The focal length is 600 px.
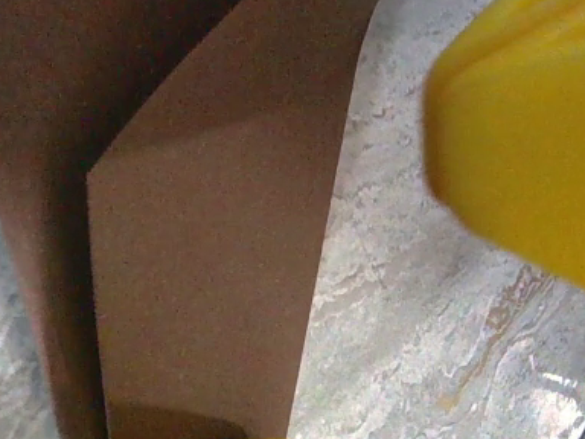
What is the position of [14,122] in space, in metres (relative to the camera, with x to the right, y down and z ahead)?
(-0.029, -0.010, 0.061)

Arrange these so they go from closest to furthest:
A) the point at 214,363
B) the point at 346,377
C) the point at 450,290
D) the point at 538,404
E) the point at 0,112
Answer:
the point at 0,112 → the point at 214,363 → the point at 346,377 → the point at 450,290 → the point at 538,404

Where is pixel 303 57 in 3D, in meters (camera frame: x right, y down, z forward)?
(0.002, -0.024, 0.092)

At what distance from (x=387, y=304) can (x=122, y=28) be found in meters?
0.074

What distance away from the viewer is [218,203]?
8.2 centimetres

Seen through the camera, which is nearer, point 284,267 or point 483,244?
point 284,267

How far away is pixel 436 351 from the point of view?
135 mm

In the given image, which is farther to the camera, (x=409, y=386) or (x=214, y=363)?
(x=409, y=386)

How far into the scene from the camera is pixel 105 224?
0.226 feet

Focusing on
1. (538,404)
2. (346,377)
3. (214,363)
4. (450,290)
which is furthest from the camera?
(538,404)

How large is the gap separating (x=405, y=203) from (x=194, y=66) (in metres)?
0.058

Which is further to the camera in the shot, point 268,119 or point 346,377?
point 346,377

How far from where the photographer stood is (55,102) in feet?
0.211

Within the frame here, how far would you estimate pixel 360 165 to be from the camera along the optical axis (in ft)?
0.356

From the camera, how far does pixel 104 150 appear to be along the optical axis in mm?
69

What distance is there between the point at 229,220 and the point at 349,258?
1.27 inches

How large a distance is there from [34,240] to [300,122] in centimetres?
4.5

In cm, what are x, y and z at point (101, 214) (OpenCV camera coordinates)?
(-2.2, -0.1, 6.8)

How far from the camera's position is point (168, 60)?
7.5 centimetres

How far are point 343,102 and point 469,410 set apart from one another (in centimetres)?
9.1

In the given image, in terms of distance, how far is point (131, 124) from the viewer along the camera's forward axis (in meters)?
0.070

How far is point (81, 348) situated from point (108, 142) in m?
0.025

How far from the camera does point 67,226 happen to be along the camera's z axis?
6.6cm
